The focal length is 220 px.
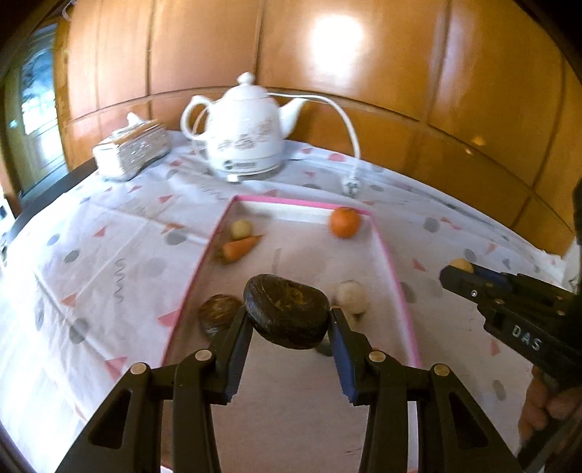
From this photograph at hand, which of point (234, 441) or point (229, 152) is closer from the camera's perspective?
point (234, 441)

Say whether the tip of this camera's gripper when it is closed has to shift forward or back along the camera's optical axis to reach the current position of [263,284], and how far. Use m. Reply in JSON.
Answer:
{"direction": "back", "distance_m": 0.020}

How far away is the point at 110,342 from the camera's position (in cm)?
14.6

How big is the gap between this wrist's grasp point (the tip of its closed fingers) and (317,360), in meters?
0.068

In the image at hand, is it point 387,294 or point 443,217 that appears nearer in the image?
point 387,294

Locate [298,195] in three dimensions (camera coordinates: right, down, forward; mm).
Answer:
(15, -88, 331)

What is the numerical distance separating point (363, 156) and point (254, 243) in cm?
36.0

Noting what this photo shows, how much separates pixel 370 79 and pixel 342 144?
0.170 meters

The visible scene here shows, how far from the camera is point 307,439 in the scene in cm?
11.9

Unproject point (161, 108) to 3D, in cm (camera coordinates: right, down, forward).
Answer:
(-38.9, -44.2, 49.5)

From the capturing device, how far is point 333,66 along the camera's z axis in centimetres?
33.9

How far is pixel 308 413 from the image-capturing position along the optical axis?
134 mm

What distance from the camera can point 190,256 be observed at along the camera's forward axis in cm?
24.0

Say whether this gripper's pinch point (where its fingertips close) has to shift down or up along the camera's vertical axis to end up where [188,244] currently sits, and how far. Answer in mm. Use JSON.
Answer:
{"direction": "up", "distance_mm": 46}

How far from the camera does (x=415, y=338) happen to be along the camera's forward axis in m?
0.188

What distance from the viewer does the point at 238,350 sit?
8.4 cm

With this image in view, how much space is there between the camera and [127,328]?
0.533ft

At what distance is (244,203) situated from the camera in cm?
28.8

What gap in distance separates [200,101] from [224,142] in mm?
108

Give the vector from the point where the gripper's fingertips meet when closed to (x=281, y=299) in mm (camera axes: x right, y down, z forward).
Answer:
(-3, -12, -22)

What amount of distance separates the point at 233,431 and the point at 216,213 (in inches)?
10.43

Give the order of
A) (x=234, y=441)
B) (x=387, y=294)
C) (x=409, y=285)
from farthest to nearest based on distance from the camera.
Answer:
1. (x=409, y=285)
2. (x=387, y=294)
3. (x=234, y=441)

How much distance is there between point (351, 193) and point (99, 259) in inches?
16.36

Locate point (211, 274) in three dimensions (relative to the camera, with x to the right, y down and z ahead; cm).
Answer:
(-7.7, 2.1, 21.5)

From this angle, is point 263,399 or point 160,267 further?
point 160,267

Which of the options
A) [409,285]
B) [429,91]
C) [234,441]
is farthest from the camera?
[429,91]

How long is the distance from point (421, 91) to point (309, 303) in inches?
19.41
